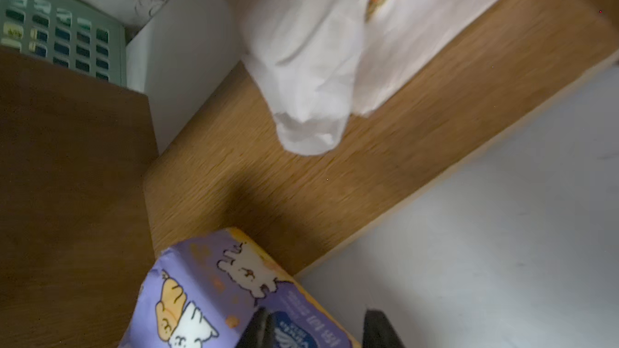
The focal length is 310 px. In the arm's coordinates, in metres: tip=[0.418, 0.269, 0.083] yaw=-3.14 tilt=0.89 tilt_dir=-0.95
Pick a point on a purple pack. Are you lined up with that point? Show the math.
Purple pack: at (215, 276)
Where the gripper would land, going straight down: (398, 290)
Gap right in the picture ≈ -0.060 m
Gap up in the picture ≈ 0.008 m
Picture right, in the arm's axes = (cos(yaw), sin(yaw)) = (cos(-3.14), sin(-3.14)) = (-1.000, -0.002)
Picture up, in the arm's axes = (-sin(yaw), cos(yaw)) = (0.002, -1.000)
Move = gap right × picture right + gap up × picture up = -0.060 × (-1.000, -0.002) + 0.008 × (0.002, -1.000) = (0.060, -0.008) m
New position = tip + move = (0.418, 0.269) + (0.060, -0.008) = (0.478, 0.261) m
Distance to move = √(0.060² + (-0.008)²) = 0.061 m
Lined up (within 0.02 m)? 0.061 ≥ 0.02, so no
